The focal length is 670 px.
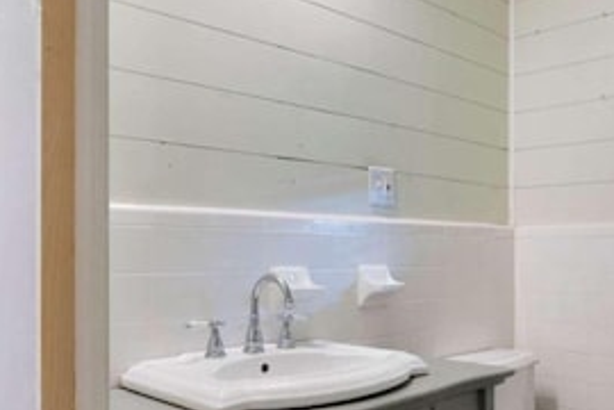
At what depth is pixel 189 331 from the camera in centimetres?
174

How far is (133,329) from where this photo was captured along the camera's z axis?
1.66 metres

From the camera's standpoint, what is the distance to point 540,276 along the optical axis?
2533mm

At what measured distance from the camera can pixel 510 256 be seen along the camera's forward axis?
8.53 ft

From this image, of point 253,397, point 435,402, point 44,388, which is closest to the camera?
point 44,388

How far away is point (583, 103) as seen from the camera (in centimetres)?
244

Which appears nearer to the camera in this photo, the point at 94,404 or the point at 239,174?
the point at 94,404

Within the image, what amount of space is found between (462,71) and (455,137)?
10.2 inches

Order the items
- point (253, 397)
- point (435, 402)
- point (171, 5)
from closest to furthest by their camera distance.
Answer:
point (253, 397)
point (435, 402)
point (171, 5)

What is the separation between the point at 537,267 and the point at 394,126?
0.84 m

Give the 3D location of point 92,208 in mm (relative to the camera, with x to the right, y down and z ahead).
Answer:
(-190, 6, 661)

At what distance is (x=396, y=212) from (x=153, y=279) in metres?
0.87

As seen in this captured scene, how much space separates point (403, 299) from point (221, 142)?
2.60ft

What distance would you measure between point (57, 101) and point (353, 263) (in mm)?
1490

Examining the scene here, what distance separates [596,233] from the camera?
2345 mm

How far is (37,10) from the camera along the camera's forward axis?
0.44 meters

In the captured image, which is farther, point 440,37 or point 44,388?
point 440,37

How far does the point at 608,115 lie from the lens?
236cm

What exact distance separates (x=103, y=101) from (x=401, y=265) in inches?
63.9

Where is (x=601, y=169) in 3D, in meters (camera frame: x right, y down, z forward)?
(1.10, -0.13, 2.37)

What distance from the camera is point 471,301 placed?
2424 mm

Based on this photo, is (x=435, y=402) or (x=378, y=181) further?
(x=378, y=181)

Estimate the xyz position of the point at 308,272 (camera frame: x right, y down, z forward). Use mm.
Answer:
(14, 197, 1961)
